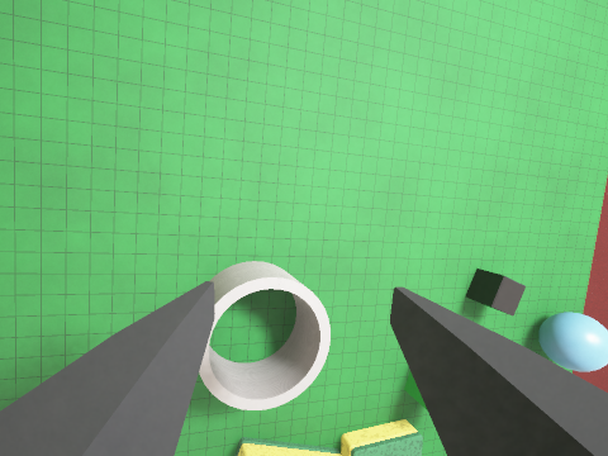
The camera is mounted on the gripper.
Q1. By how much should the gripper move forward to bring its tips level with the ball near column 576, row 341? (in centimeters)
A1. Roughly 15.6 centimeters.

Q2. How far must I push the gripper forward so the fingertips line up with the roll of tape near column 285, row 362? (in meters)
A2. Approx. 0.094 meters.

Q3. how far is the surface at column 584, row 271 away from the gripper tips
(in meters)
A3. The surface at column 584, row 271 is 0.405 meters away.

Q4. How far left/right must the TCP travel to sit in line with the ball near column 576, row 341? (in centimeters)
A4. 27.0 centimeters to the right, approximately.

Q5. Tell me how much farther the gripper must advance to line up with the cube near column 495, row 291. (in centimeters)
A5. Looks like 15.1 centimeters.

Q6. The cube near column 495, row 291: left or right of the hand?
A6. Should be right.

